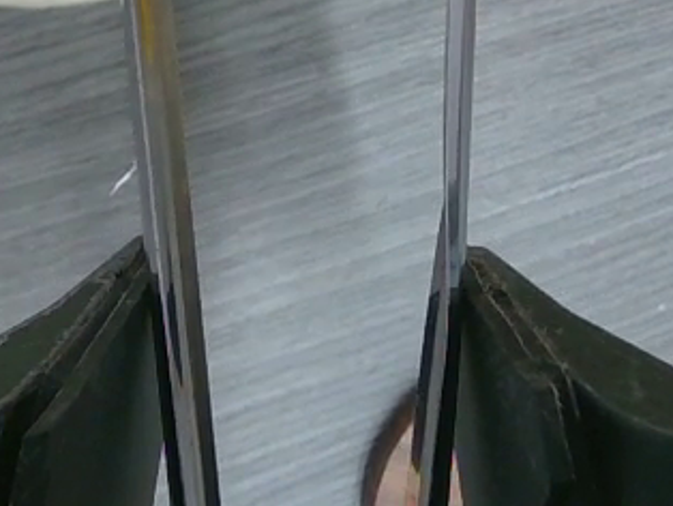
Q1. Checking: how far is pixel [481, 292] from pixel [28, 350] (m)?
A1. About 0.06 m, straight-line.

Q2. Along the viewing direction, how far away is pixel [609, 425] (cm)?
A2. About 7 cm.

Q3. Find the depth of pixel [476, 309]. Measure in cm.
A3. Estimated at 12 cm.

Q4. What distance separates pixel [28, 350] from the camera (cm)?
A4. Close to 9 cm.

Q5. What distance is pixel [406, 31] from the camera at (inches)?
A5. 8 in, roughly.

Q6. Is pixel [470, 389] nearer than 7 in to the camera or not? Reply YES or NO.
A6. YES

